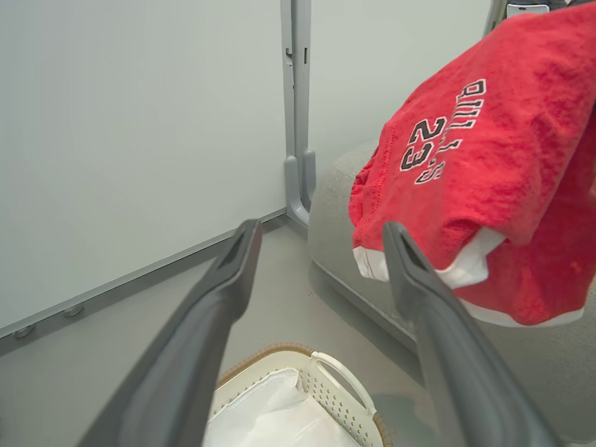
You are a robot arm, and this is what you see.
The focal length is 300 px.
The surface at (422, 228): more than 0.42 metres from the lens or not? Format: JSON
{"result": false}
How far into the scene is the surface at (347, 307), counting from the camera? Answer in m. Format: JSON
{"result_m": 0.730}
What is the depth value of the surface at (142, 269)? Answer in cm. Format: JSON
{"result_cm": 73.2}
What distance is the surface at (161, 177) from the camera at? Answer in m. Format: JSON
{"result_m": 0.670}
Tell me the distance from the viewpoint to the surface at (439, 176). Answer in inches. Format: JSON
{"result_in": 7.1}
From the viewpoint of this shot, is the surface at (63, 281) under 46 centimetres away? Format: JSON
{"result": false}
